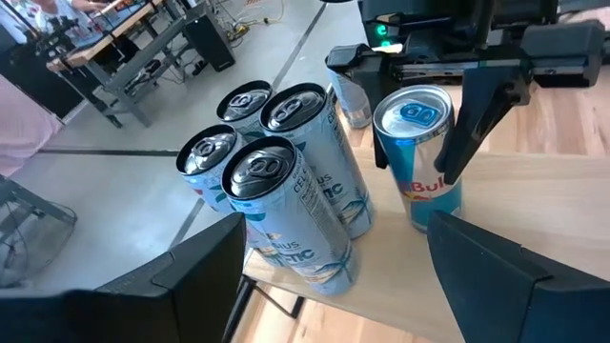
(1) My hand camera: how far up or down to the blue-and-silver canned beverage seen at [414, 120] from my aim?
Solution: Up: 18 millimeters.
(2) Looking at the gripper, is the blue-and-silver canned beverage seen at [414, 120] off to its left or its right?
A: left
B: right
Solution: B
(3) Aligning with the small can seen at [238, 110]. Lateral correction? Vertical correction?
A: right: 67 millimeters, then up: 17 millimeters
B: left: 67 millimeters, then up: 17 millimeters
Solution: B
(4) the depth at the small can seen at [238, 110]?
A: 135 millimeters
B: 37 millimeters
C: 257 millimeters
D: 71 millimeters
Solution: C
